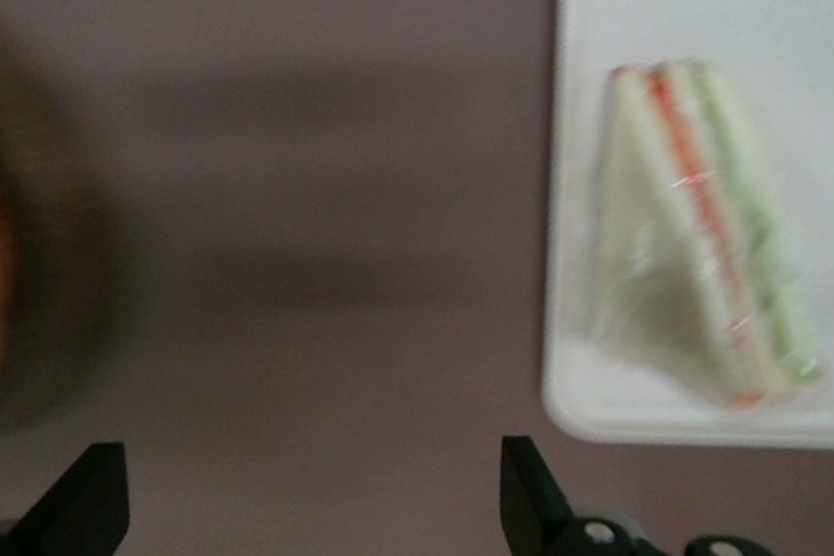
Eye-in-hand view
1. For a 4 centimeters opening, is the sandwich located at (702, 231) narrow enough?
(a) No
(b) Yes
(a)
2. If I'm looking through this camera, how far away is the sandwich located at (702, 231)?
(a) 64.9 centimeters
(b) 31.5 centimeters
(b)
